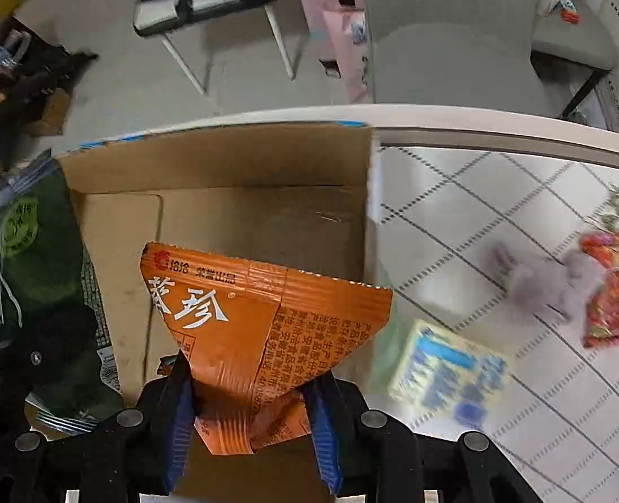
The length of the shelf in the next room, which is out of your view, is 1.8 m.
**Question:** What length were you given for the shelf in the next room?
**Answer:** The shelf in the next room is 1.8 m long.

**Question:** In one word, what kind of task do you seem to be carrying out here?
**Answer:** Packing

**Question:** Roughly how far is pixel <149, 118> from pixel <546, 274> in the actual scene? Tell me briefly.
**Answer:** Straight-line distance, pixel <149, 118> to pixel <546, 274>: 1392 mm.

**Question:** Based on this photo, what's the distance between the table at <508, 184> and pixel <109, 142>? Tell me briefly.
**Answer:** Straight-line distance, the table at <508, 184> to pixel <109, 142>: 353 mm.

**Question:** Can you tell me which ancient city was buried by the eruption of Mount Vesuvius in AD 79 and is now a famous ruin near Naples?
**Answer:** The ancient city was Pompeii.

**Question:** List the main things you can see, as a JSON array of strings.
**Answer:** ["orange snack packet", "cardboard box", "dark green packet", "table with a diamond-patterned top", "yellow and blue packet", "fluffy pinkish-grey toy", "red packet", "chairs", "gripper jaws"]

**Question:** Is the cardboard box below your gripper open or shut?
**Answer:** Open at the top

